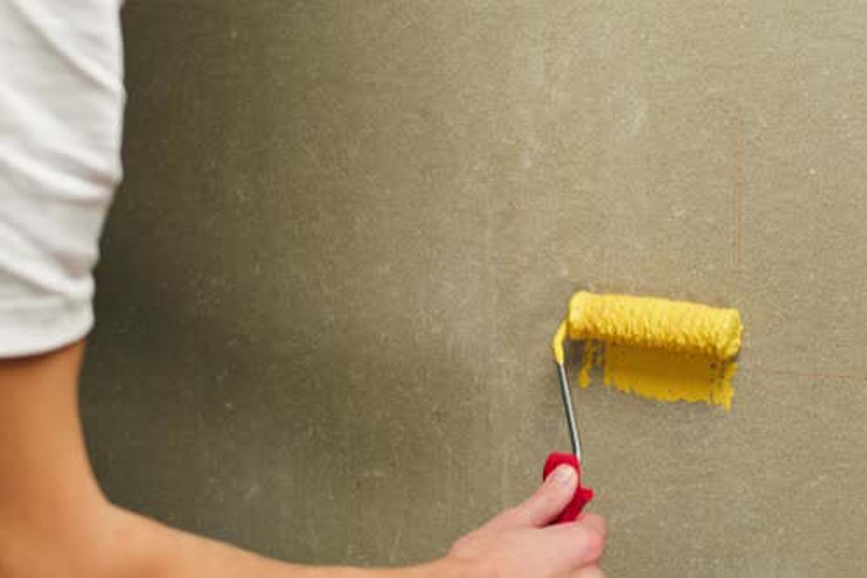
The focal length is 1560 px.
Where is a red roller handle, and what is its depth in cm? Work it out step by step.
Location: (578, 493)
Edge pixels: (557, 451), (577, 517)
Size in the image = √((577 - 557)² + (517 - 451)²) = 69 px
Actual size ≈ 4.4 cm
Depth = focal length · actual size / size in the image = 1560 · 4.4 / 69 = 99.5 cm
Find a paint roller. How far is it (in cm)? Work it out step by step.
Location: (639, 335)
Edge pixels: (544, 467), (686, 302)
Size in the image = √((686 - 544)² + (467 - 302)²) = 218 px
Actual size ≈ 15.3 cm
Depth = focal length · actual size / size in the image = 1560 · 15.3 / 218 = 109.5 cm
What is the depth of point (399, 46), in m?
1.201
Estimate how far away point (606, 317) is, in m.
1.111
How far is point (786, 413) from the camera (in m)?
1.094
